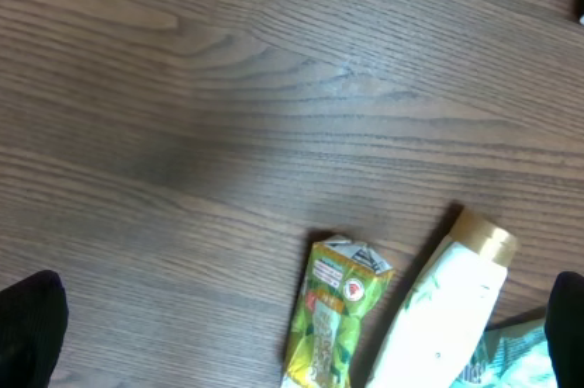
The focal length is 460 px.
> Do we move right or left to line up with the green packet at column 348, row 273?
Right, no doubt.
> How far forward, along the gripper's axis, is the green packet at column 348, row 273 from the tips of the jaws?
16.7 centimeters ahead.
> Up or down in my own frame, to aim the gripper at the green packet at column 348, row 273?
Shift down.
